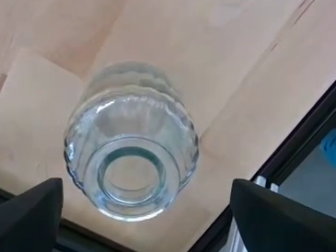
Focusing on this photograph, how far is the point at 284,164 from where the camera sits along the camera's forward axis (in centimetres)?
22.4

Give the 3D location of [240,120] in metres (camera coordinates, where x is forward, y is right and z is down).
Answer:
(0.214, 0.049, -0.003)

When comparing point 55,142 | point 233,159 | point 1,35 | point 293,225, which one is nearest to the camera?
point 293,225

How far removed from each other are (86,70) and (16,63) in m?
0.044

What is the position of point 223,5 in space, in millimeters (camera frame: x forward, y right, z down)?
(187, 32, -71)

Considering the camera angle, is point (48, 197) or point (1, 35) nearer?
point (48, 197)

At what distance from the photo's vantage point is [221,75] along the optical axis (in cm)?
20.1

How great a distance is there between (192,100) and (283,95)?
0.199 feet

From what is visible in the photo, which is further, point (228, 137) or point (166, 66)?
point (228, 137)

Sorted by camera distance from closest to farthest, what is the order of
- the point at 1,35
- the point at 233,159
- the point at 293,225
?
the point at 293,225, the point at 1,35, the point at 233,159

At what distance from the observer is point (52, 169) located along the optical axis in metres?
0.208

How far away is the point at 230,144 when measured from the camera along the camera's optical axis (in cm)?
21.9

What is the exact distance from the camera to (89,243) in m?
0.225

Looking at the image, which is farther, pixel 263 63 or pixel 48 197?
pixel 263 63

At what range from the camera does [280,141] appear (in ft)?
0.731

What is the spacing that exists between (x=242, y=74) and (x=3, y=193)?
0.189 meters

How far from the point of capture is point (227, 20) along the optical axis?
0.190 m

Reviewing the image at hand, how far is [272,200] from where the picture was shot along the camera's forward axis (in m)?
0.089

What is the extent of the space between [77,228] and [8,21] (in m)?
0.156

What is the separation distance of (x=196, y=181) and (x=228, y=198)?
3.0cm

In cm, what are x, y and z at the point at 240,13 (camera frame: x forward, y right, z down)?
(19.0, 4.2, -6.7)

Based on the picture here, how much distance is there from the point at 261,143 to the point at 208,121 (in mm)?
43

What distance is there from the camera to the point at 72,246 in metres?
0.217
